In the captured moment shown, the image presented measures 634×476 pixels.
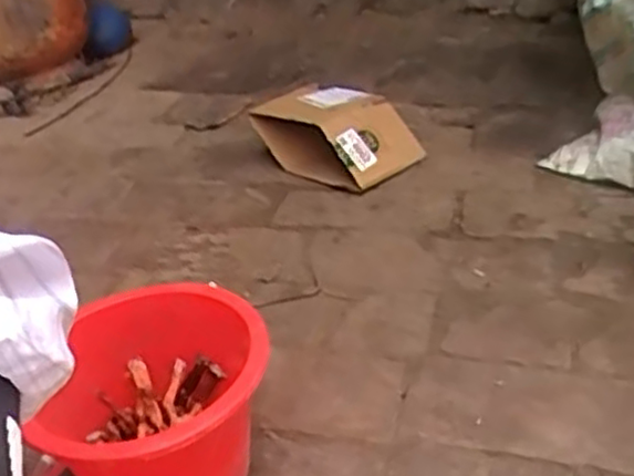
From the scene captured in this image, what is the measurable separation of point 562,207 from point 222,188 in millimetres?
451

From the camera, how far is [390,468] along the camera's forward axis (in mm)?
606

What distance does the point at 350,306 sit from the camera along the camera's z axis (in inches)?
31.28

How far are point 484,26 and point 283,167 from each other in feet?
1.992

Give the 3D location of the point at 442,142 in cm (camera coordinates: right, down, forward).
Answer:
(17.8, -13.7, 108.4)

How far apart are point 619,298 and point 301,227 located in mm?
373

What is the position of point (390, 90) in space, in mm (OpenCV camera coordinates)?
(123, -249, 1276)

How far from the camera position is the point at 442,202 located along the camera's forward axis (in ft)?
3.148

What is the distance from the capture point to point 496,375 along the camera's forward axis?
679 millimetres

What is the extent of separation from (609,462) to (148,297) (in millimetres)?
379

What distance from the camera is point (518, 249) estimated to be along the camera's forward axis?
0.843 metres

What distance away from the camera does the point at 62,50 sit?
1.430 meters

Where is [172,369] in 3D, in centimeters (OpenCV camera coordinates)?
(-11.9, 10.8, 61.6)

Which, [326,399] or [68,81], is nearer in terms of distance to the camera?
[326,399]

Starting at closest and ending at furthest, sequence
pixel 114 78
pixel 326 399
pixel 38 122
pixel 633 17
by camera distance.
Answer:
pixel 326 399 < pixel 633 17 < pixel 38 122 < pixel 114 78

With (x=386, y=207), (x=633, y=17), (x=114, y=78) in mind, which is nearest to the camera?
(x=633, y=17)

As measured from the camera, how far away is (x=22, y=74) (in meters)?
1.429

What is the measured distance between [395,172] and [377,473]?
1.625 ft

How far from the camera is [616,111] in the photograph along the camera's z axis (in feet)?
3.070

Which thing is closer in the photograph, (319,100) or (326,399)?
(326,399)

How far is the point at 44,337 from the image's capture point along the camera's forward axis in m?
0.287

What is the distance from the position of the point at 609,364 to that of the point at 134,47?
1.300m
